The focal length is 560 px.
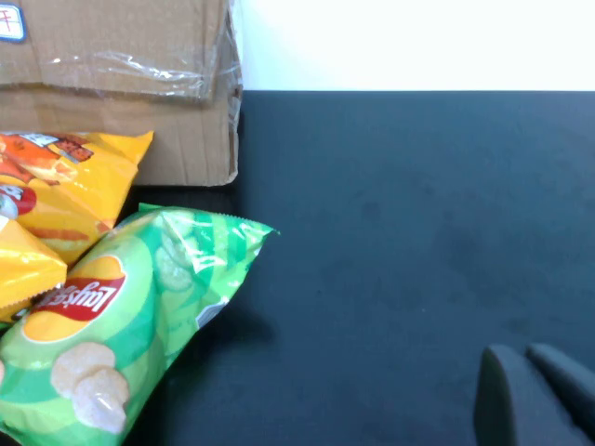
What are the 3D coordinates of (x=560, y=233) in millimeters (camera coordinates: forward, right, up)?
(489, 227, 1)

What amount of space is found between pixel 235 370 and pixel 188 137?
202mm

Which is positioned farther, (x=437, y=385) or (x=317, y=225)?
(x=317, y=225)

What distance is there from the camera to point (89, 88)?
0.427m

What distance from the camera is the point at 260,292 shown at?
0.425 meters

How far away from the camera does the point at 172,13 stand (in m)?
0.386

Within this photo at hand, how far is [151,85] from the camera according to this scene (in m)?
0.423

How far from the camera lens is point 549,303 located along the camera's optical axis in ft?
1.409

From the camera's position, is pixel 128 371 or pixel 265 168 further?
pixel 265 168

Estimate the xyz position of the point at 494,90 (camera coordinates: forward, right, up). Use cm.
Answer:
(67.2, 23.4, 17.1)

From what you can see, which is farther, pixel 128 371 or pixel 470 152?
pixel 470 152

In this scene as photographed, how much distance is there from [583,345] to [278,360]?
216 mm

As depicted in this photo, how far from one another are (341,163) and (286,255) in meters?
0.141

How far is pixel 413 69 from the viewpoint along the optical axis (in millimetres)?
648

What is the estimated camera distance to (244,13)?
597 millimetres

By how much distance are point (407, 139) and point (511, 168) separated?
0.106m

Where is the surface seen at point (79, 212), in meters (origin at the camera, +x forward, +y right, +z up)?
(0.392, -0.149, 0.016)

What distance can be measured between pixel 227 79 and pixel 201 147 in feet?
0.223

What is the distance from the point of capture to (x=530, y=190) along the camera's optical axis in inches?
20.96

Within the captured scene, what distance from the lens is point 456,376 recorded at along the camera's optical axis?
379mm

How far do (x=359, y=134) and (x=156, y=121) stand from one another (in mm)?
225
